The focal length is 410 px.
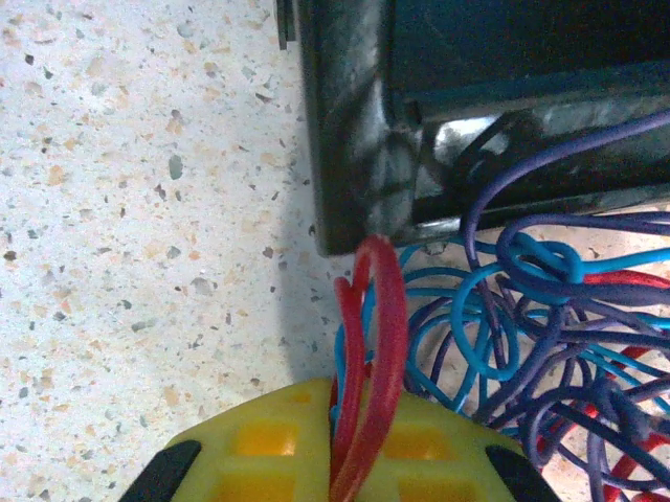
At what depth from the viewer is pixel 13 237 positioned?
91 millimetres

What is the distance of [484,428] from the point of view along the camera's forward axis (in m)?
0.07

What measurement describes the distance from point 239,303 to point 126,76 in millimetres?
60

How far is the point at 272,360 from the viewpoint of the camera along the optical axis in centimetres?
9.5

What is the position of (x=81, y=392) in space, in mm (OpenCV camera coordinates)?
(-57, 32, 90)

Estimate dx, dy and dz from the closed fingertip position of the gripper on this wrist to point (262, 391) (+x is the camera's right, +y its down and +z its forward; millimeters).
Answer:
(-18, -2, 1)

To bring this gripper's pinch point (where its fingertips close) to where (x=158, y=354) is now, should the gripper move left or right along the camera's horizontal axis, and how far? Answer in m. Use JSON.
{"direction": "left", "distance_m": 0.041}

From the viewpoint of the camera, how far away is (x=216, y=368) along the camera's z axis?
0.09 m

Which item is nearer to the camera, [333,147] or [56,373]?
[333,147]

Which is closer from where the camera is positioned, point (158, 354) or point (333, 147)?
point (333, 147)

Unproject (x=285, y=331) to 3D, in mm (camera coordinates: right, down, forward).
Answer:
(-12, 19, 95)

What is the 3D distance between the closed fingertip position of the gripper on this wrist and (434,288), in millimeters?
34

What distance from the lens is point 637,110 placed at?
6.4 centimetres

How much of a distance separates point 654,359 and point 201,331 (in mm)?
110

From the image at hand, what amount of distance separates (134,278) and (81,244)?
0.047ft

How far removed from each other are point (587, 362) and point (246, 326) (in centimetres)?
8.3

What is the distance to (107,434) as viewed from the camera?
0.09 m

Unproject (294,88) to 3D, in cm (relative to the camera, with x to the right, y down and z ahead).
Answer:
(-1.0, -4.0, 9.9)

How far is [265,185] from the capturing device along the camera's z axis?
9.7cm

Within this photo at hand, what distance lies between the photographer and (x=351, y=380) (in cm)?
6.4

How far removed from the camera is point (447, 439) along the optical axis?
0.07 metres

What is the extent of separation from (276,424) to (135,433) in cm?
4.2

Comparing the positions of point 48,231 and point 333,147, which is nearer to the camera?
point 333,147

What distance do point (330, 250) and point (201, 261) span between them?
0.04 m
